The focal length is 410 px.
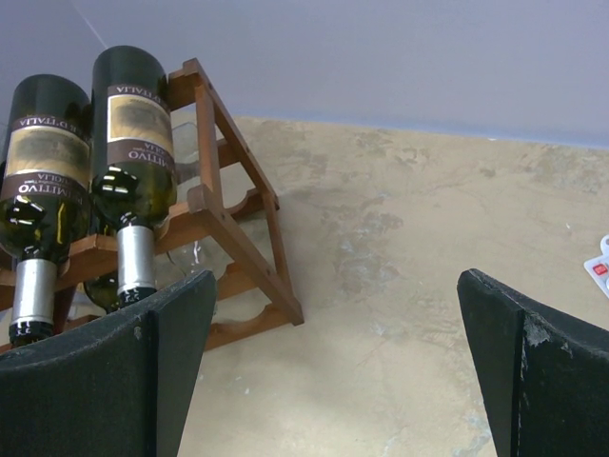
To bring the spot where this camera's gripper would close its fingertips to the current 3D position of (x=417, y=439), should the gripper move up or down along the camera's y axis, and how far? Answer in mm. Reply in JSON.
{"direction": "down", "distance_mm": 212}

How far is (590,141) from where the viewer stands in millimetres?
565

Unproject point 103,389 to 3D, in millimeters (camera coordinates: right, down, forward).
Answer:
(-39, 32, 83)

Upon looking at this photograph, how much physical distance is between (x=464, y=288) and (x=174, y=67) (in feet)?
2.688

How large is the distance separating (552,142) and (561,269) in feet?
0.710

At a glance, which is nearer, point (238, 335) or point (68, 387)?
point (68, 387)

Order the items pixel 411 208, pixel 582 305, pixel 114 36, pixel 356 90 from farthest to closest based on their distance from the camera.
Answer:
pixel 114 36 → pixel 356 90 → pixel 411 208 → pixel 582 305

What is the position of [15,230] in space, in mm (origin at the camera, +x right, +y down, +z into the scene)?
(-249, 2, 378)

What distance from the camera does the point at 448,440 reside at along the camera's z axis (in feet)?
1.395

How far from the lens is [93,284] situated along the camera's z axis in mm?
467

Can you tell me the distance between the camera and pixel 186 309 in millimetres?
126

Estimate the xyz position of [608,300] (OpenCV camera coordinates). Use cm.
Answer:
(35.3, 8.3, 44.6)

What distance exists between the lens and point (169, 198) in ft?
1.267

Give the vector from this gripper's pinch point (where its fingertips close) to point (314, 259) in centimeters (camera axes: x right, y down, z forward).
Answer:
(0.4, 2.7, 45.5)

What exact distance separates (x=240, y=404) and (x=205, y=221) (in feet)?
0.907

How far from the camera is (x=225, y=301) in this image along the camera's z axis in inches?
23.91

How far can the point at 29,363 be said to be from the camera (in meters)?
0.070

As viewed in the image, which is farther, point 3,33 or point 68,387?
point 3,33

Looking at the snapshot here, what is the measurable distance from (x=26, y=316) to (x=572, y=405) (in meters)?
0.391

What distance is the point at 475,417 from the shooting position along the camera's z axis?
0.428 metres

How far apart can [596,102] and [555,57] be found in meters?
0.090

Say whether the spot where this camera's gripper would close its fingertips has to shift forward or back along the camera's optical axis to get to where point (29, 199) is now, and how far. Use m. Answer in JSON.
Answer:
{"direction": "forward", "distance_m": 0.233}

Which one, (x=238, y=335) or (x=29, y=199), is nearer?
(x=29, y=199)

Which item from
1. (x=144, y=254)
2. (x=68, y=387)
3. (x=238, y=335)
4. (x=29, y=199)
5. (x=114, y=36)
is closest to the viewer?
(x=68, y=387)

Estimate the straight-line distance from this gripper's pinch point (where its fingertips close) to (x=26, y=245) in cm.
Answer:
34.1

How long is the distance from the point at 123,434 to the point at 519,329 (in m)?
0.093

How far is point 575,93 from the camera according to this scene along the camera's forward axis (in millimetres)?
522
